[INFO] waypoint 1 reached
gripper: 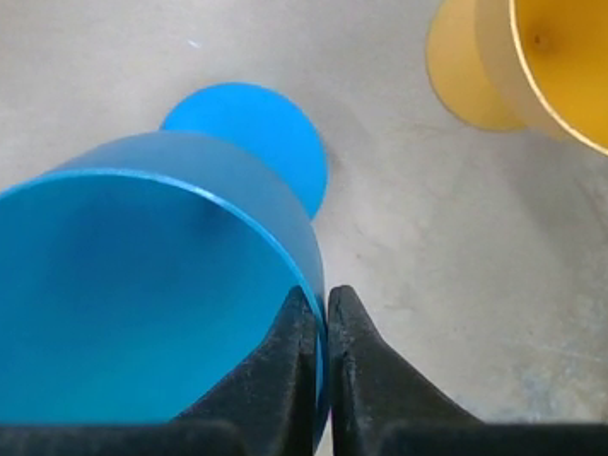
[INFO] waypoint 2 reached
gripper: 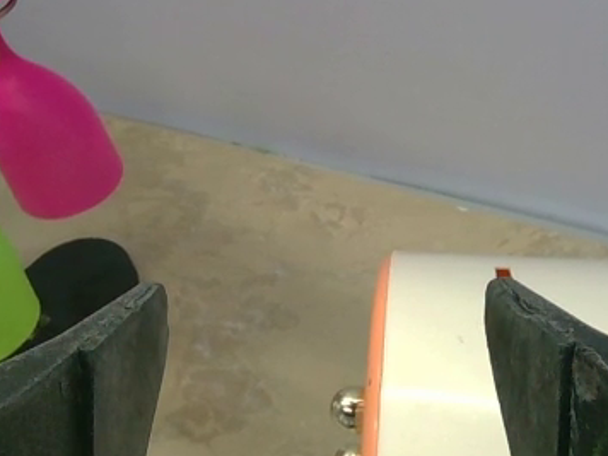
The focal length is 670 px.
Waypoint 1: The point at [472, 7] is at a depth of thirty centimetres.
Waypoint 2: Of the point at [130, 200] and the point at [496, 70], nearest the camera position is the point at [496, 70].
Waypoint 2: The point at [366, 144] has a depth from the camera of seventy-one centimetres.
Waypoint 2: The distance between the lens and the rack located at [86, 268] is sixty-seven centimetres.
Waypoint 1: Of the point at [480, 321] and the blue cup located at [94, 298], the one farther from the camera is the point at [480, 321].
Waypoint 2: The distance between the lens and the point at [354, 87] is sixty-seven centimetres.
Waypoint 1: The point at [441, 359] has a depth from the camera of thirty-four centimetres.
